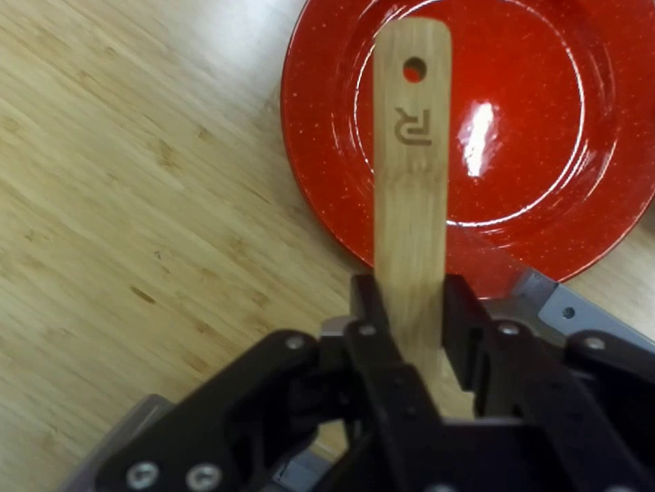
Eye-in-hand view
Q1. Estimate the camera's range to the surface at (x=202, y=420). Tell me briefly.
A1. Approximately 3.6 inches.

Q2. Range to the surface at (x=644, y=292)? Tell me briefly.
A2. 13.9 inches.

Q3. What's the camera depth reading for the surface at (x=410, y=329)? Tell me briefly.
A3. 6.4 inches, roughly.

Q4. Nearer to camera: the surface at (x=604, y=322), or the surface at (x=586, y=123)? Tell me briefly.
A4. the surface at (x=604, y=322)

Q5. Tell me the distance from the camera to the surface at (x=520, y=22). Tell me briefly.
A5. Roughly 13.4 inches.

